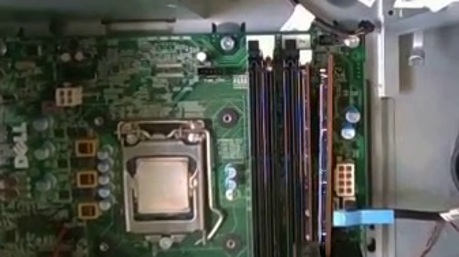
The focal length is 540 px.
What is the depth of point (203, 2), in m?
0.301
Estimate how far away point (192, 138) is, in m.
0.312
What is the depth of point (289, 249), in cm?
31.4
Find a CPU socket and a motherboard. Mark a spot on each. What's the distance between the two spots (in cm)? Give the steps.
CPU socket: at (166, 151), depth ≈ 31.1 cm
Motherboard: at (142, 170), depth ≈ 31.0 cm
Gap across the image ≈ 1.8 cm
Depth gap = 31.1 - 31.0 = 0.1 cm
Total distance = √(gap across the image² + depth gap²) = √(1.8² + 0.1²) = 1.8 cm
